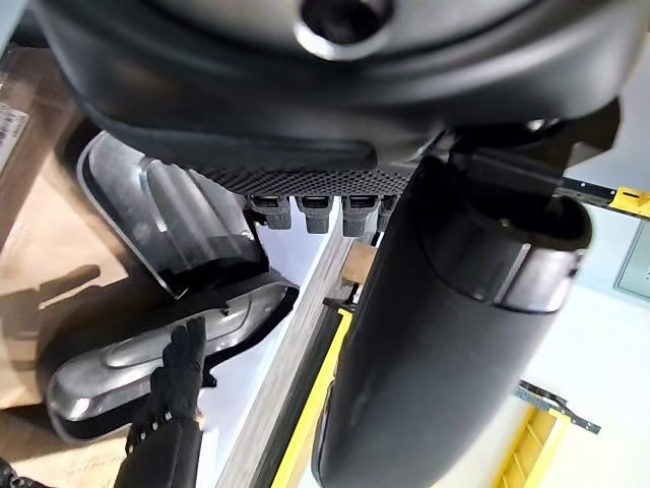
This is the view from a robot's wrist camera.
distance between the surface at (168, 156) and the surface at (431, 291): 7 cm
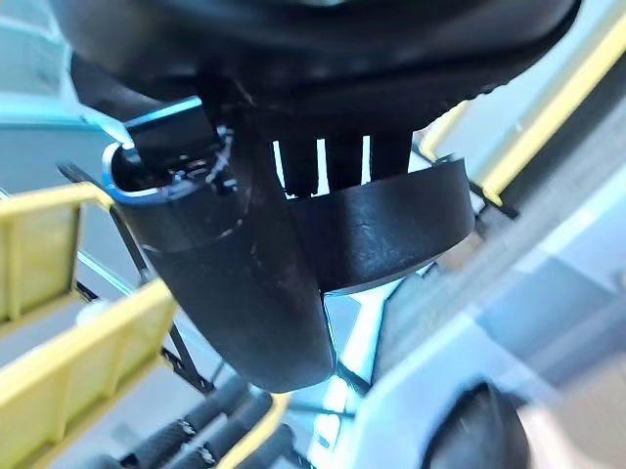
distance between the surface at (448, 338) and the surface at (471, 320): 4 cm
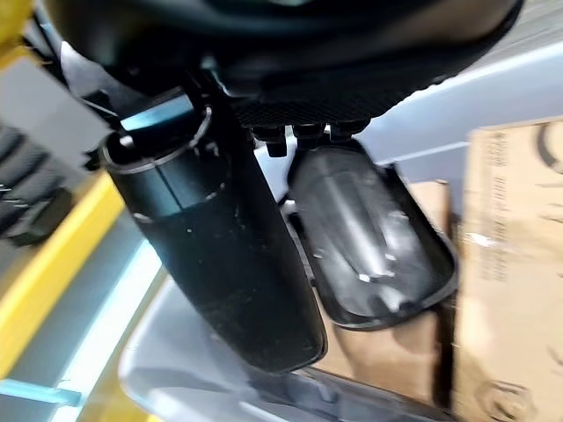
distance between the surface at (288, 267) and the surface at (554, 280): 19 cm
